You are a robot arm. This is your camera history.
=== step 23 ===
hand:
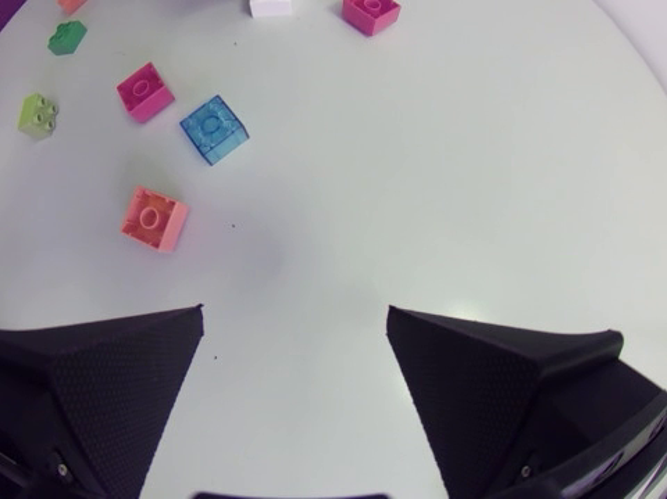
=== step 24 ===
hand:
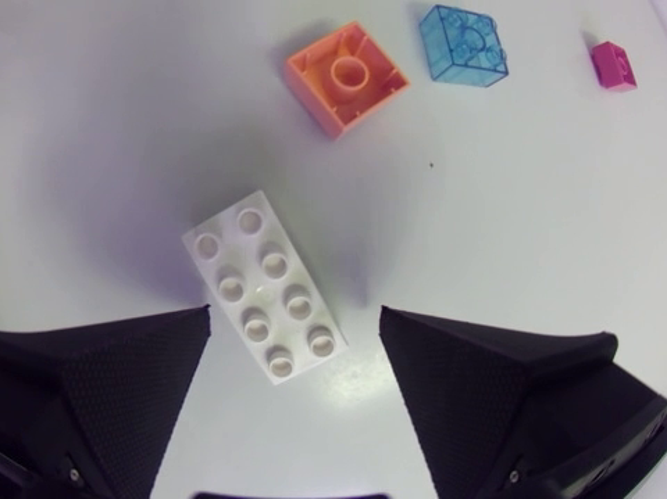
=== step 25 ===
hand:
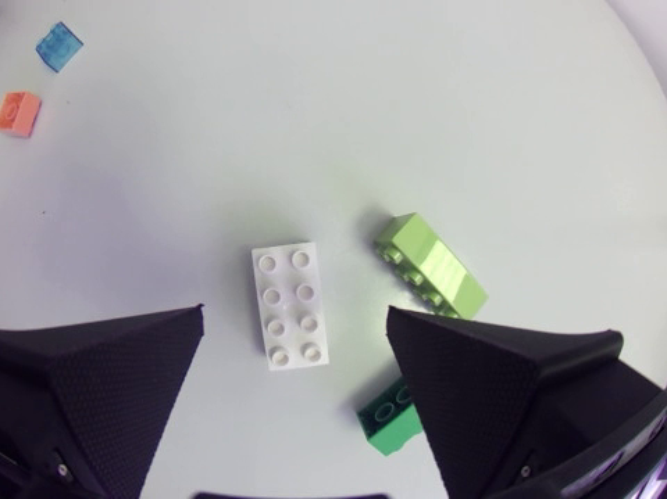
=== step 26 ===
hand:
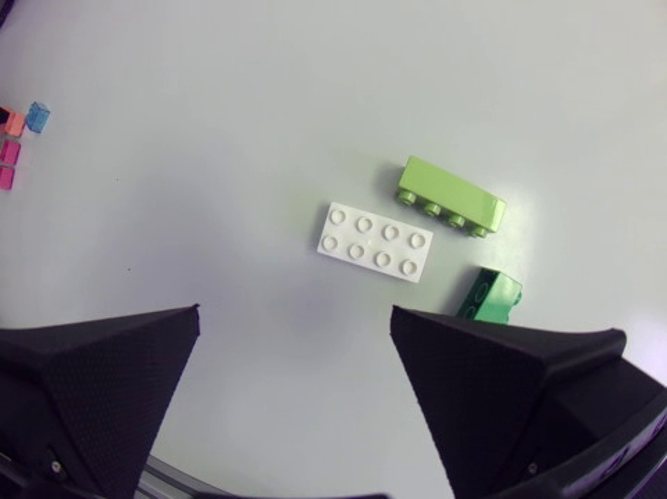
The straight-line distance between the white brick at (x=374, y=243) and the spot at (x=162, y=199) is 7 inches.
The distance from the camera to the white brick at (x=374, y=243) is 7 inches.
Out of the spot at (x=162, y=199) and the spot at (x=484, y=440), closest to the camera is the spot at (x=484, y=440).
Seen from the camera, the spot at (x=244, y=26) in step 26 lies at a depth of 8 inches.
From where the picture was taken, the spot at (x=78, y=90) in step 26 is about 9 inches away.
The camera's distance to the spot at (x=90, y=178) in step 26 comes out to 9 inches.
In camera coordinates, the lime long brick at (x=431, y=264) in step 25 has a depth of 6 inches.
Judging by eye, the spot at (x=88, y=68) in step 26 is 9 inches from the camera.
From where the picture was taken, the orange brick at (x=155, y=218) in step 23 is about 7 inches away.
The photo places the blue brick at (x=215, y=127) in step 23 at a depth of 7 inches.
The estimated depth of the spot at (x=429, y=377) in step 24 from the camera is 3 inches.
